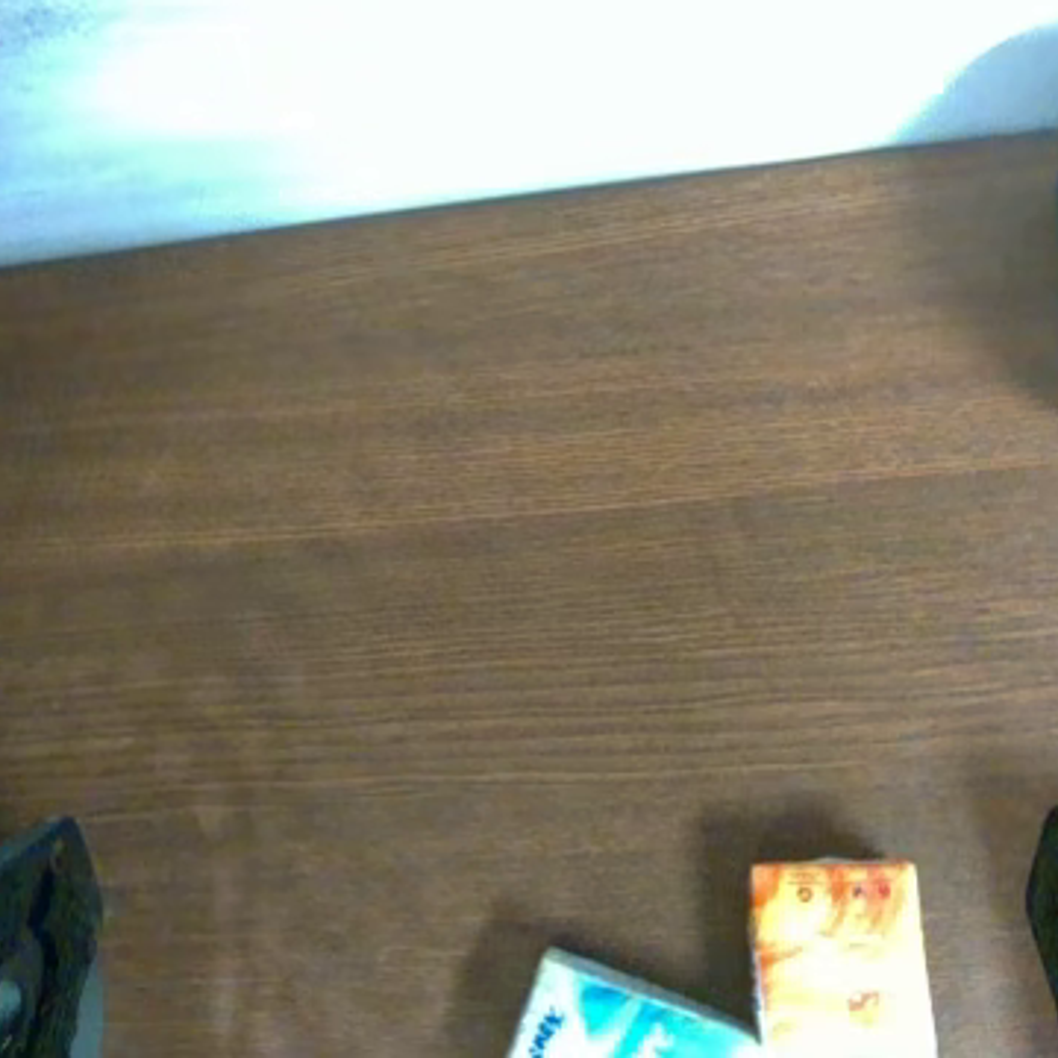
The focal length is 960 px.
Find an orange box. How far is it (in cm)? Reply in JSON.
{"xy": [839, 944], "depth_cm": 30.3}
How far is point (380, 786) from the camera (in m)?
0.363
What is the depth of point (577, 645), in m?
0.369
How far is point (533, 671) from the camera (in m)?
0.368
